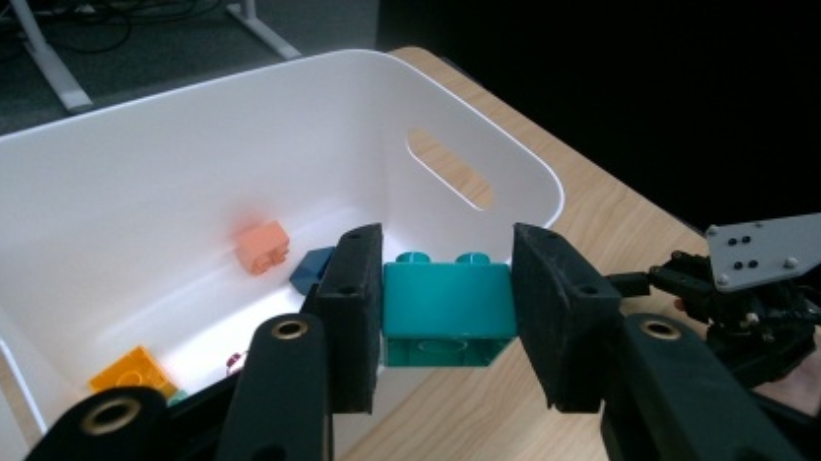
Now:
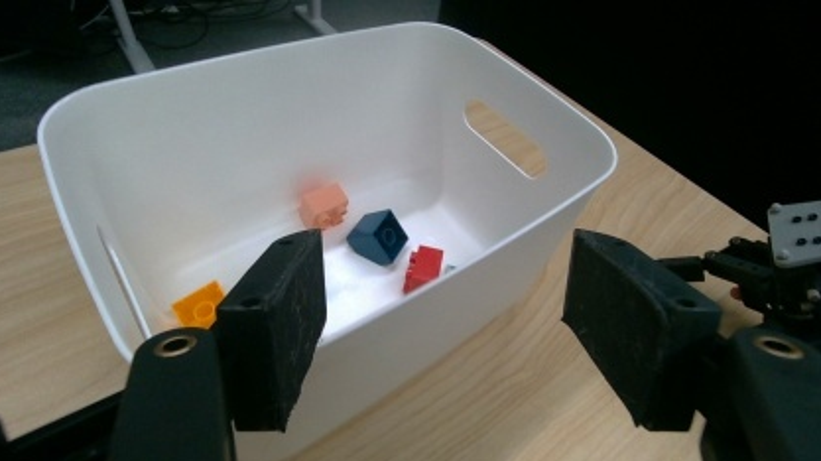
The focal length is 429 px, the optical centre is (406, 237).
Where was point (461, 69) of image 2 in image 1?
[401, 97]
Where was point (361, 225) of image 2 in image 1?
[305, 263]
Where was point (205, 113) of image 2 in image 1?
[113, 164]
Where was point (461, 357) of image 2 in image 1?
[419, 399]
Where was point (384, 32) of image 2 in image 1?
[316, 62]
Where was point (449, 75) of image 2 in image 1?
[389, 103]
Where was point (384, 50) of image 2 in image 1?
[317, 80]
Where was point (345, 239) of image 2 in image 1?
[288, 279]
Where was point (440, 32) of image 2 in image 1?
[377, 60]
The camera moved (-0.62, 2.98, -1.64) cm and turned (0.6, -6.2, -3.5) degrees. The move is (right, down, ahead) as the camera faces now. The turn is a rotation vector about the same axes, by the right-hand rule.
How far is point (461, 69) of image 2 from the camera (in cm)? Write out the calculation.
Same point in image 1: (401, 97)
Lens distortion: small
Corrected for the turn = (401, 97) rotated by (-0.6, 6.2, 3.5) degrees = (456, 103)
Disparity in y = 103 - 69 = 34 px
Pixels from centre = 103 - 237 = -134 px
Depth = (focal length · move down - pixels from centre · move ahead) / disparity = (429 · 2.98 - (-134) · (-1.64)) / 34 = (1278.42 - 219.76) / 34 = 1058.66 / 34 = 31.1 cm
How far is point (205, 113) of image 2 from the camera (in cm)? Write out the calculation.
Same point in image 1: (113, 164)
Lens distortion: small
Corrected for the turn = (113, 164) rotated by (-0.6, 6.2, 3.5) degrees = (181, 158)
Disparity in y = 158 - 113 = 45 px
Pixels from centre = 158 - 237 = -79 px
Depth = (focal length · move down - pixels from centre · move ahead) / disparity = (429 · 2.98 - (-79) · (-1.64)) / 45 = (1278.42 - 129.56) / 45 = 1148.86 / 45 = 25.5 cm
